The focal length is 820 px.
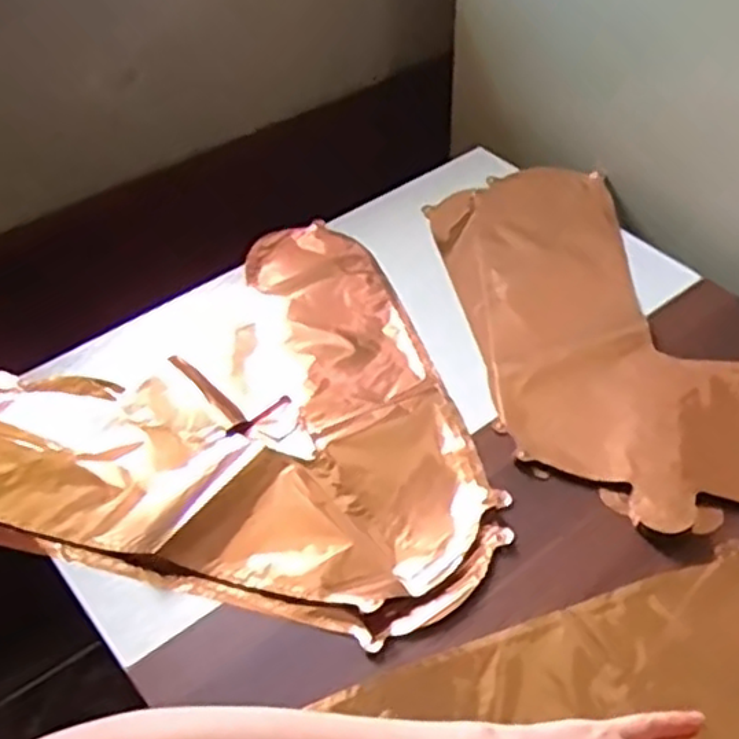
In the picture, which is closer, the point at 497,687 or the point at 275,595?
the point at 497,687

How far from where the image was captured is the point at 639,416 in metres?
0.61

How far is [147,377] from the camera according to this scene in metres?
0.65

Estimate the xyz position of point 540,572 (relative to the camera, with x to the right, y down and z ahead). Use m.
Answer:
(0.112, 0.132, 0.527)

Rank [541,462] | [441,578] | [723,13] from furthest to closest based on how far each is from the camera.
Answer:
1. [723,13]
2. [541,462]
3. [441,578]

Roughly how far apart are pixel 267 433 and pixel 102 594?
16.2 cm

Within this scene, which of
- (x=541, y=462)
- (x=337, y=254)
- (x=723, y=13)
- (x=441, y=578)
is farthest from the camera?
(x=723, y=13)

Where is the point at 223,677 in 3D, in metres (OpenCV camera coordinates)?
(-0.088, 0.185, 0.483)

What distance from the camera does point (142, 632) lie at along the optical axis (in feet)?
1.67

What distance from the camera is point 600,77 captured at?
110.4cm

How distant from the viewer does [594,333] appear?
680mm

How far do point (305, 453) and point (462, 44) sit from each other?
63.7 cm

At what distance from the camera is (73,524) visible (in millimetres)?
561

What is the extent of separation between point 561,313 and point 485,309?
0.07 meters

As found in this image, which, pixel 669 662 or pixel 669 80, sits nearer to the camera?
pixel 669 662

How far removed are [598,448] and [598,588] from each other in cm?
11.6

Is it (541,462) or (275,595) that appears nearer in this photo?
(275,595)

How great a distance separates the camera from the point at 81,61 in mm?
899

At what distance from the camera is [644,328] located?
0.68m

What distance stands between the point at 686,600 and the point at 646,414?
152 mm

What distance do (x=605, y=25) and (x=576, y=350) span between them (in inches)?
23.45

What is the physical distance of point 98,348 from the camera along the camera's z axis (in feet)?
2.24

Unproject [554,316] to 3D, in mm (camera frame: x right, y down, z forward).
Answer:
(157, -44, 705)
